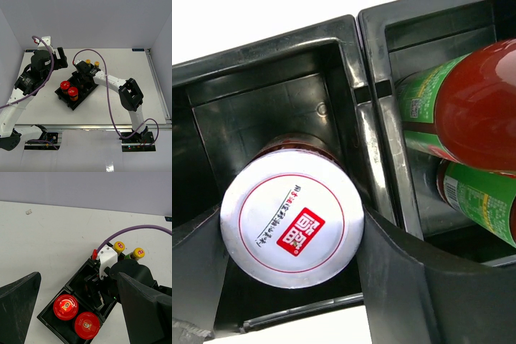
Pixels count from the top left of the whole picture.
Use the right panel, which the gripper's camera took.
Any idea how wide the white-lidded jar near <291, 226> is?
(A) 0.042 m
(B) 0.060 m

B

